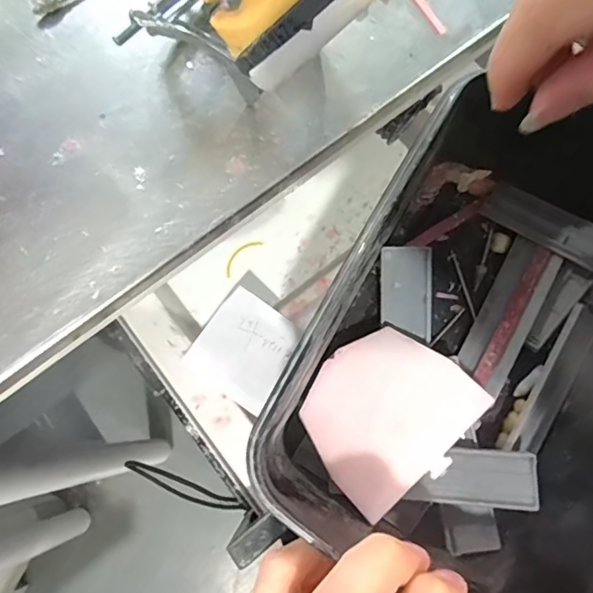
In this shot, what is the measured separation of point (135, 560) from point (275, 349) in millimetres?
882

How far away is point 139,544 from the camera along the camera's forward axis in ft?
3.344

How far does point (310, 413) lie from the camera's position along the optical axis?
21.0cm

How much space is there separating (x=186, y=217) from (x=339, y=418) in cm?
12.0

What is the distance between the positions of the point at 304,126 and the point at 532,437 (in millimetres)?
182

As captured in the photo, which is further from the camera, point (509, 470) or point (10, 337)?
point (10, 337)

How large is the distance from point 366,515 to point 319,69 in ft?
0.711

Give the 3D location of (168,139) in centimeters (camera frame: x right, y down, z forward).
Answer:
(-6.4, -7.9, 24.7)

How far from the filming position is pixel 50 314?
22.6 cm

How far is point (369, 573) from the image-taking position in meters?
0.145

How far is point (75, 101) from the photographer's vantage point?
250 mm

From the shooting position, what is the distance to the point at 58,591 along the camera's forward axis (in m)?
0.963

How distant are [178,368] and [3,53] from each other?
0.215 metres

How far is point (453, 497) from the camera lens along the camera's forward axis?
0.659 feet

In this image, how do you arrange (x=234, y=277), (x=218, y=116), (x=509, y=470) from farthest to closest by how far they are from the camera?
1. (x=234, y=277)
2. (x=218, y=116)
3. (x=509, y=470)

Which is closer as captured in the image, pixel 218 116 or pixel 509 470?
pixel 509 470

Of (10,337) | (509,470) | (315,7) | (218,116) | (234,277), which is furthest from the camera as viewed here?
(234,277)

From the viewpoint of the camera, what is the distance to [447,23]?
270mm

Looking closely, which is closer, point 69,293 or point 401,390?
point 401,390

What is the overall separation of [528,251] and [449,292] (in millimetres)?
41

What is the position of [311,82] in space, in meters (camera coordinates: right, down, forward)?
(0.008, -0.112, 0.257)

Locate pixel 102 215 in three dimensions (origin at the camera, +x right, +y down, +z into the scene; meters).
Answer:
(-0.093, -0.039, 0.237)

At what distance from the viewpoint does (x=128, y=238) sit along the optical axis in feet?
0.774
